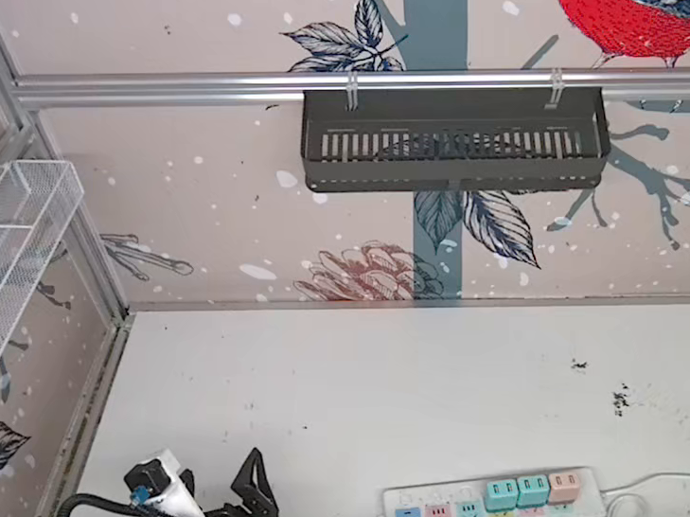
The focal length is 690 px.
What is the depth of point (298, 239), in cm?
118.7
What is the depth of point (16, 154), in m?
0.945
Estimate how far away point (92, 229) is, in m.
1.144
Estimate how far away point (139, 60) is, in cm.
93.4
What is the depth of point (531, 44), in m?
0.938
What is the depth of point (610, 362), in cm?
114.4
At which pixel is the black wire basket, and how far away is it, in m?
(355, 141), 0.956 m
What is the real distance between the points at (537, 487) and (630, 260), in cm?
51.1
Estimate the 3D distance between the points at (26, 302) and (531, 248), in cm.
78.4
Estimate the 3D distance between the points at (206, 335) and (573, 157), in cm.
68.2
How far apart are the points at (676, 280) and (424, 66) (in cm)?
61.0
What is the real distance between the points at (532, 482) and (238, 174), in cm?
65.0
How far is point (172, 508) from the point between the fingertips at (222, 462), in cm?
11.3
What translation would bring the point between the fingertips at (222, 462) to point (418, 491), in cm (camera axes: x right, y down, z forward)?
23.4, 6.3, 14.7
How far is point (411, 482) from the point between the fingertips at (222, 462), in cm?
29.0
